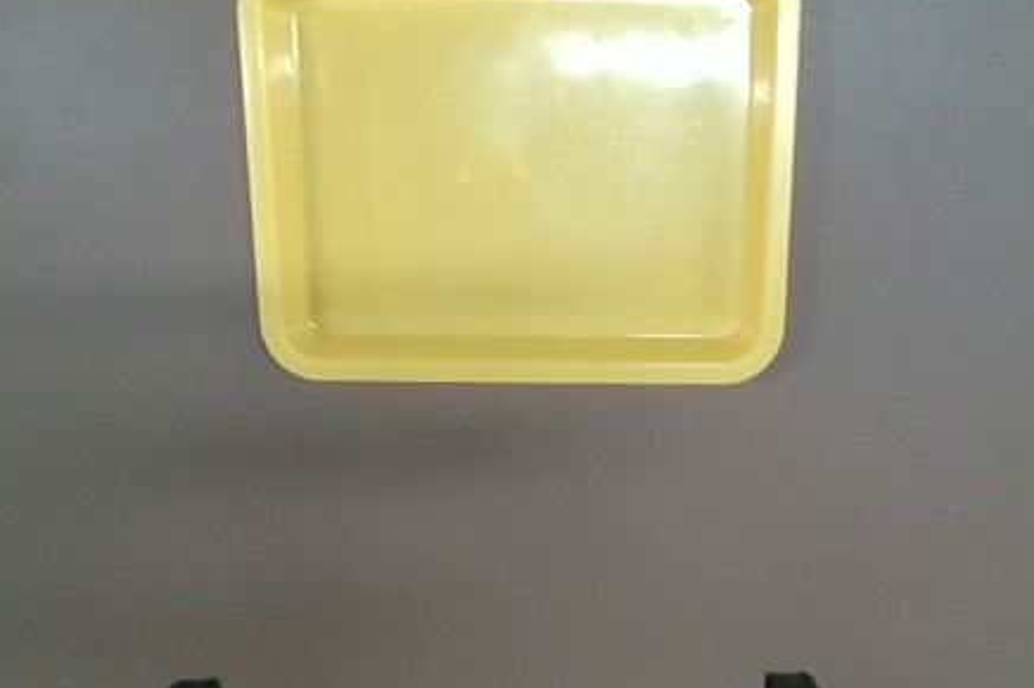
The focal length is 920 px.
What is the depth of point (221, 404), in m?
0.63
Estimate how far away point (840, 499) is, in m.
0.62
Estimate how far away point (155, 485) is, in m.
0.65
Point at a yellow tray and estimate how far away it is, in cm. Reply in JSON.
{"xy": [520, 145], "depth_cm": 58.2}
